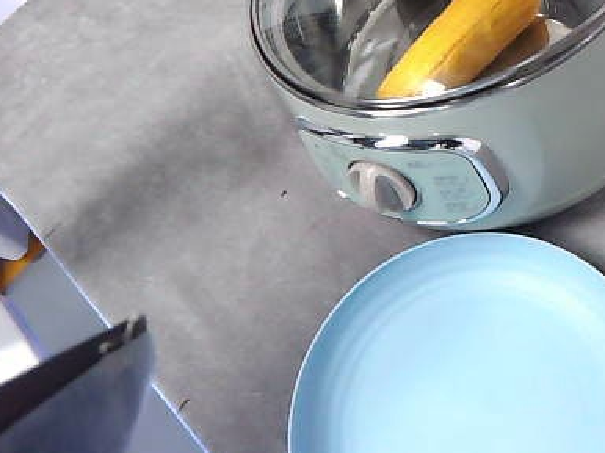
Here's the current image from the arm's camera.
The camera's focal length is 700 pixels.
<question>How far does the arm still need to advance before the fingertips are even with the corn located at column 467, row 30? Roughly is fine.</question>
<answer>31 cm</answer>
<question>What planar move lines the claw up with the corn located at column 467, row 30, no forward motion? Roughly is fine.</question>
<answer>right: 4 cm / up: 1 cm</answer>
